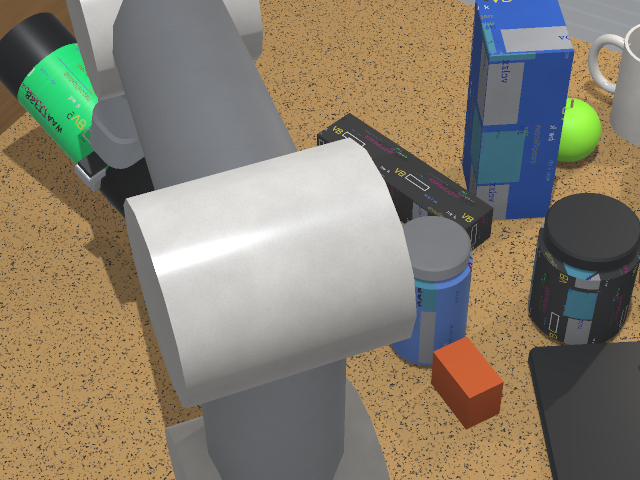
I want to know how far the block located at (466,382) is from the camera.
I'd estimate 96.8 cm.

Guess how far the jar located at (584,268) is from the lens.
I'd say 97.3 cm.

Determine whether the point at (380,201) is positioned farther from the camera than the box located at (516,104).
No.

Between the jar located at (584,268) and the mug located at (626,84), how far is it?
I get 28.0 cm.

Given the mug located at (626,84) and the point at (418,341), return the one closer to the camera.
Pretty sure it's the point at (418,341).

